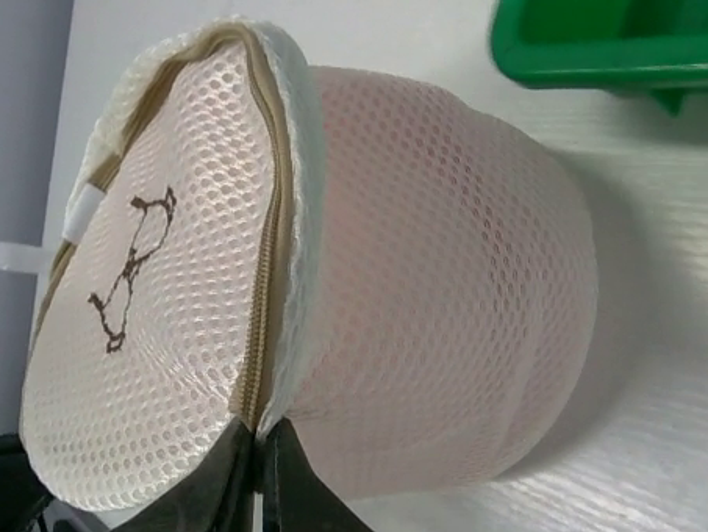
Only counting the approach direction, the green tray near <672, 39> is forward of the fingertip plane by 90 millimetres.
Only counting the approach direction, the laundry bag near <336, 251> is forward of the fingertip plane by 31 millimetres.
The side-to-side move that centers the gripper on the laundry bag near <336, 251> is 17 millimetres to the right.
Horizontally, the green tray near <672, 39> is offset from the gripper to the right.
